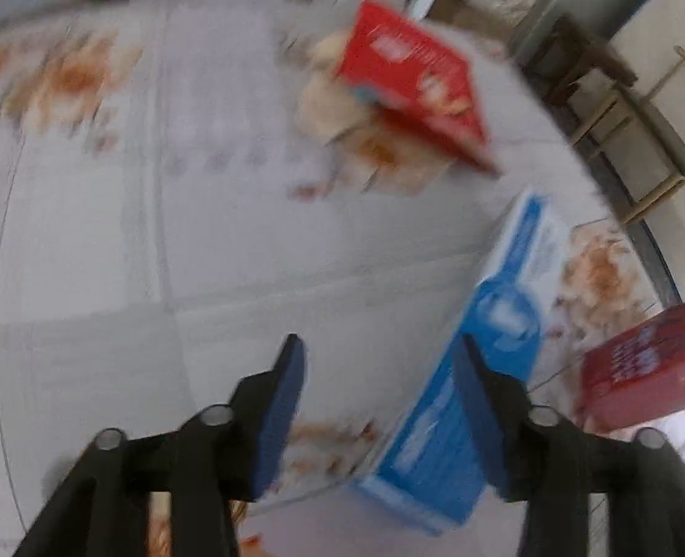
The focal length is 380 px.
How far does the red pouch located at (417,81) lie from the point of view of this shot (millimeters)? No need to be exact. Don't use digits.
Two hundred seventy-five millimetres.
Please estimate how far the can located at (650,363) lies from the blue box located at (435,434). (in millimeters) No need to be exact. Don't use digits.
One hundred thirty-four millimetres.
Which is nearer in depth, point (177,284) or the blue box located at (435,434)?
The blue box located at (435,434).
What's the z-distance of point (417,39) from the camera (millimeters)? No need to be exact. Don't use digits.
Three hundred fourteen millimetres.
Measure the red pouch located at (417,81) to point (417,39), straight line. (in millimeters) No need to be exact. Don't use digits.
Eighty-six millimetres.
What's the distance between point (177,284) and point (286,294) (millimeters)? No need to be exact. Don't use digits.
Fifty-three millimetres.
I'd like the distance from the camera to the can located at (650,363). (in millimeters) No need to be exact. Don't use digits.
One hundred fifty-five millimetres.
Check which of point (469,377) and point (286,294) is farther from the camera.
Point (286,294).
